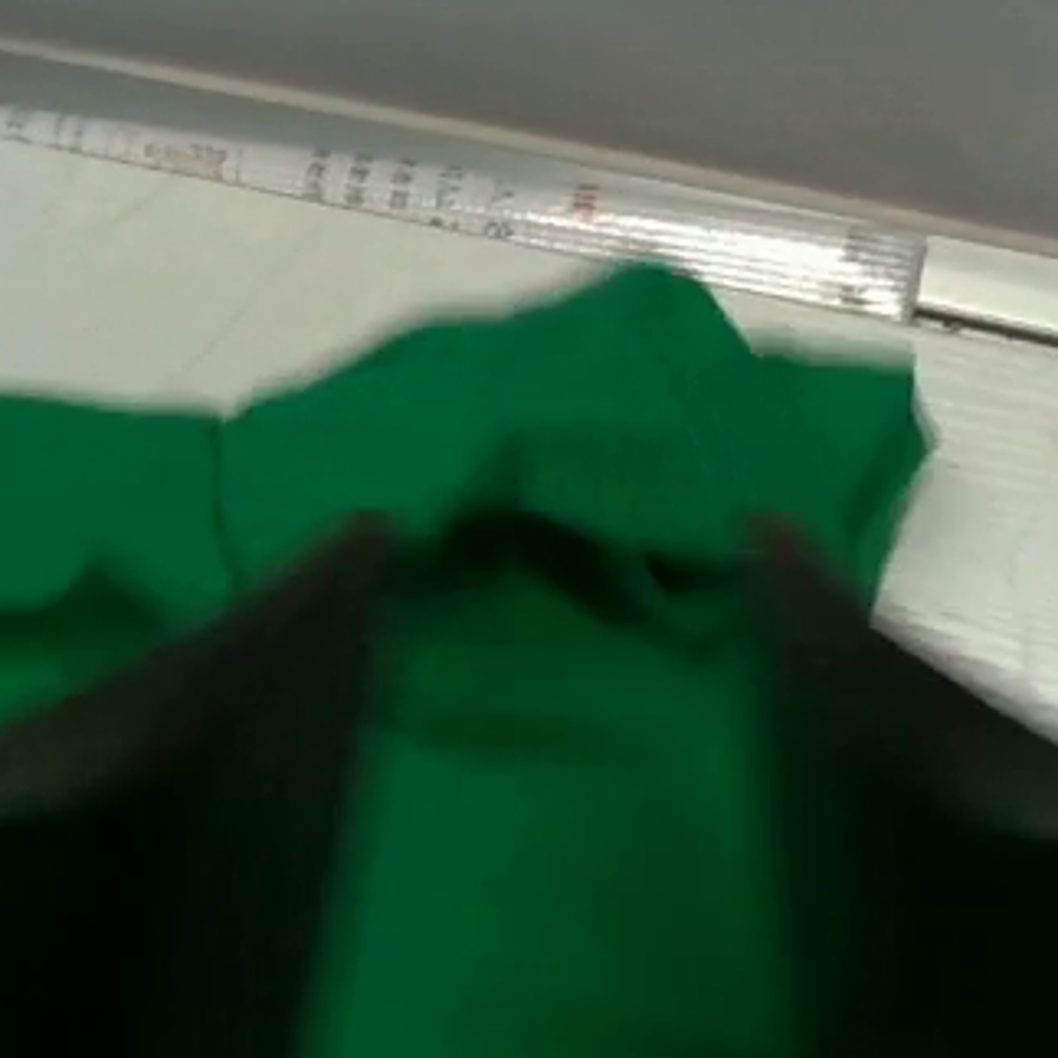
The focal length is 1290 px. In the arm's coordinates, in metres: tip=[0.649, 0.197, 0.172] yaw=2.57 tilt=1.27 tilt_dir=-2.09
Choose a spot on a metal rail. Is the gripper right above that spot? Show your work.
Metal rail: at (388, 185)
Going straight down, the gripper lands at: (687, 704)
Offset right in the picture ≈ -0.080 m
Offset up in the picture ≈ 0.139 m
Picture right, in the arm's axes = (cos(yaw), sin(yaw)) = (cos(2.57), sin(2.57)) = (-0.841, 0.541)
Picture up, in the arm's axes = (-sin(yaw), cos(yaw)) = (-0.541, -0.841)
Move = offset right × picture right + offset up × picture up = -0.080 × (-0.841, 0.541) + 0.139 × (-0.541, -0.841) = (-0.008, -0.160) m
Goal = tip + move = (0.649, 0.197) + (-0.008, -0.160) = (0.641, 0.037) m
Length of the move = √((-0.008)² + (-0.160)²) = 0.160 m
Lined up (within 0.02 m)? 0.160 ≥ 0.02, so no
